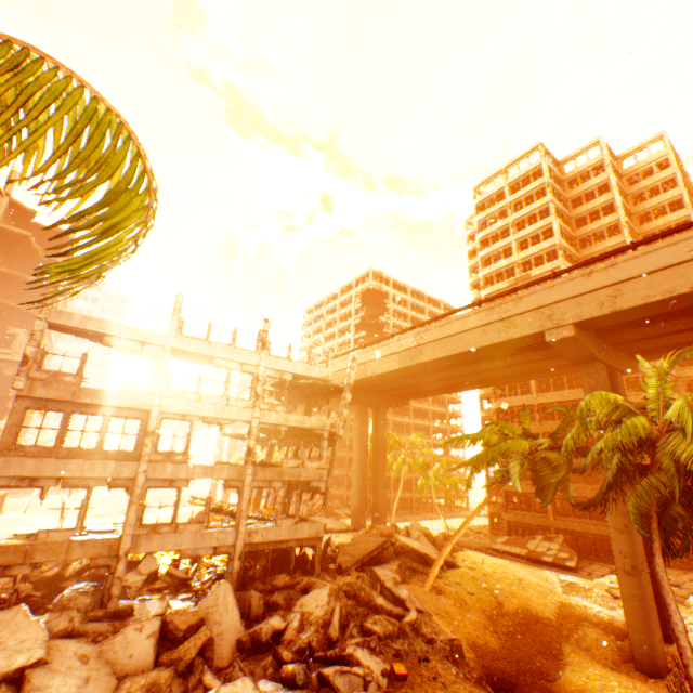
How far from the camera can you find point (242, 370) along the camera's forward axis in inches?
774

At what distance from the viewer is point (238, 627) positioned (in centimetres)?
1414

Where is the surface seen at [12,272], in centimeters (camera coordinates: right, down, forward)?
(-3260, -724, 3381)

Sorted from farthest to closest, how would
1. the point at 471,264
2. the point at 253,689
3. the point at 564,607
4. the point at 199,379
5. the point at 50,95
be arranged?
the point at 471,264 > the point at 564,607 > the point at 199,379 > the point at 253,689 > the point at 50,95

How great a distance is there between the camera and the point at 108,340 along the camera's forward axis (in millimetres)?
16125

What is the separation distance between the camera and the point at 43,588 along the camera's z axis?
16.2 metres

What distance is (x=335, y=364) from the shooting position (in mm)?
39062

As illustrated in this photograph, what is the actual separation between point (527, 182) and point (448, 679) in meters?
53.0

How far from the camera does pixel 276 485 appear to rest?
1927 centimetres

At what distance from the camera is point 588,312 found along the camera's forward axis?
19.7 meters

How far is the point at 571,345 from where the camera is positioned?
21.2m

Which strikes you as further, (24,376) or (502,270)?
(502,270)

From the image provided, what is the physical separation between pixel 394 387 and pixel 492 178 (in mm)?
34650

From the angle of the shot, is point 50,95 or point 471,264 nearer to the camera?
point 50,95

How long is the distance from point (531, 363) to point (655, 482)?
17078 mm

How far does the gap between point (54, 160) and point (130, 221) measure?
57 centimetres

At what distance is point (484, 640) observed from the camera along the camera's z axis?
1745cm

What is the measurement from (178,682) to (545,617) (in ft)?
66.8

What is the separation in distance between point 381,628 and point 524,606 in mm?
13030

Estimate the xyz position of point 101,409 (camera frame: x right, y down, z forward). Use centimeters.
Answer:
(-1087, 281, 1536)

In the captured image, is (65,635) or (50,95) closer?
(50,95)

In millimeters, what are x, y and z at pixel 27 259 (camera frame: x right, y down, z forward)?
(-35058, -9583, 38094)

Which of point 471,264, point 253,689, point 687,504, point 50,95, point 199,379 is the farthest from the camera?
point 471,264
